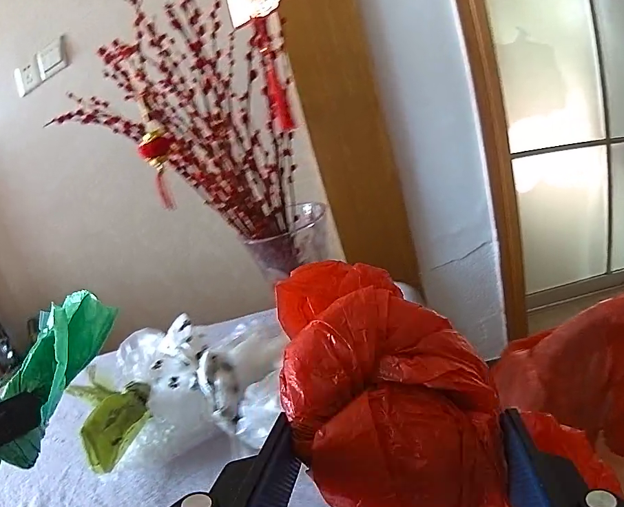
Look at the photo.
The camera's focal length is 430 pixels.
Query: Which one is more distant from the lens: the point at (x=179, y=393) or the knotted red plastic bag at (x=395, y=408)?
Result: The point at (x=179, y=393), it's more distant.
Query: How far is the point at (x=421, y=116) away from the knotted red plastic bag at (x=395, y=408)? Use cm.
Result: Somewhere around 84.3 cm.
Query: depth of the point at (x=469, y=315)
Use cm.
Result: It's about 103.0 cm away.
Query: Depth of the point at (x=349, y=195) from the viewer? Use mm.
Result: 904 mm, roughly.
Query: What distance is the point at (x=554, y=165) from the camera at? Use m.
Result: The camera is 1.134 m from the point at (x=554, y=165).
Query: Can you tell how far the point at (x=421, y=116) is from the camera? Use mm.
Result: The point at (x=421, y=116) sits about 847 mm away.
